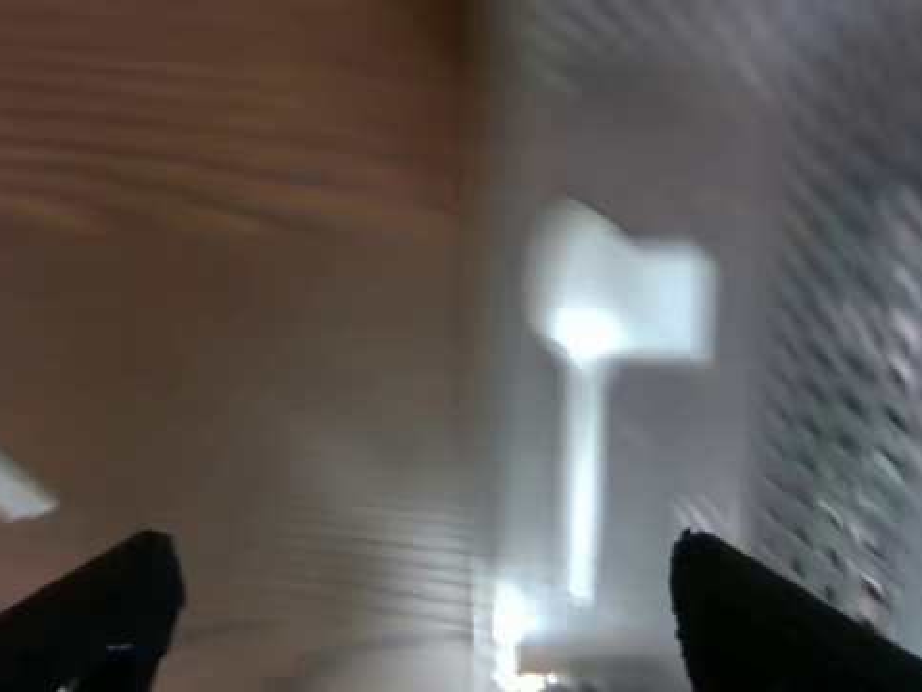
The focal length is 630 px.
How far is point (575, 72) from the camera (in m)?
0.254
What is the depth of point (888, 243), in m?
0.254
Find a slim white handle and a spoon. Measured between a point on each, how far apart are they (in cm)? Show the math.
Slim white handle: at (581, 483), depth ~ 27.6 cm
Spoon: at (619, 295), depth ~ 26.4 cm
Gap in the image plane ~ 8.3 cm
Depth gap = 27.6 - 26.4 = 1.2 cm
Straight-line distance = sqrt(gap in the image plane**2 + depth gap**2) = sqrt(8.3**2 + 1.2**2) = 8.4 cm
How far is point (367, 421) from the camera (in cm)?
28.0
